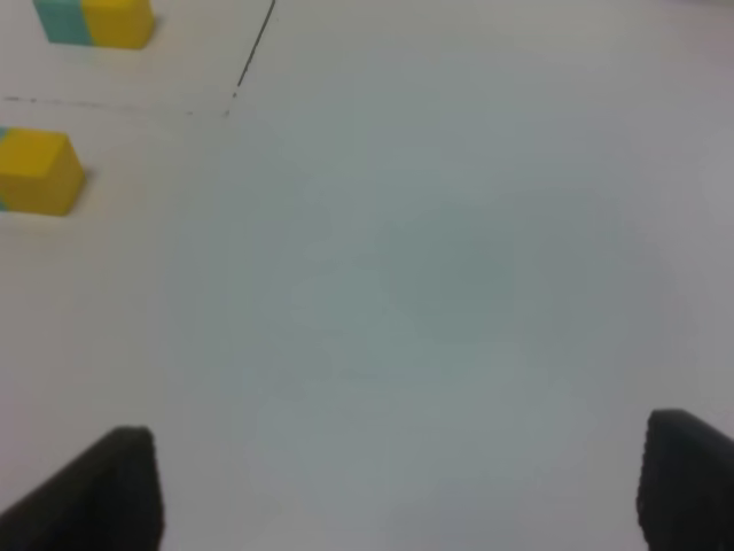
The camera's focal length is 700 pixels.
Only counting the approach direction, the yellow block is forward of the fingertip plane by 32.9 cm.
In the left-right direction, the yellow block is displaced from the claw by 19.2 cm left.
